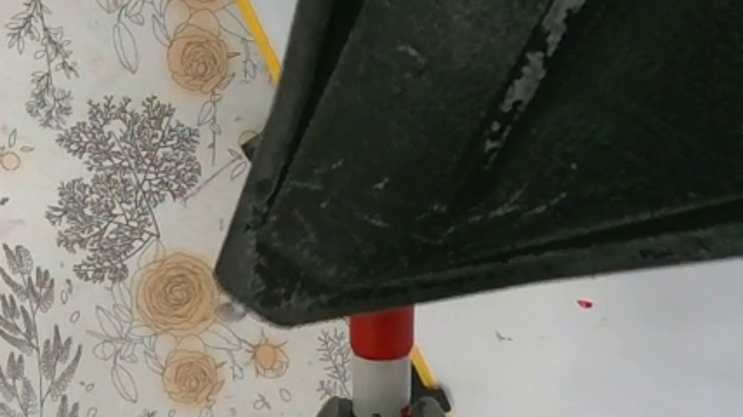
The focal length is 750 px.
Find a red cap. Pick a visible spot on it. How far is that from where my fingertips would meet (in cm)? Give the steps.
Where the fingertips would meet: pixel (381, 410), depth ≈ 14.9 cm
Red cap: pixel (381, 334), depth ≈ 12.4 cm
Ahead = object depth - fingertip depth = 12.4 - 14.9 = -2.5 cm
Right of the fingertips ≈ 0.0 cm
Down from the fingertips ≈ -1.6 cm
Distance = sqrt(ahead^2 + right^2 + down^2) = sqrt((-2.5)^2 + 0.0^2 + (-1.6)^2) = 3.0 cm
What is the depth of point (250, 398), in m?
0.379
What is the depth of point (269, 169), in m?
0.091
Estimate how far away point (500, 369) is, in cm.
35.8
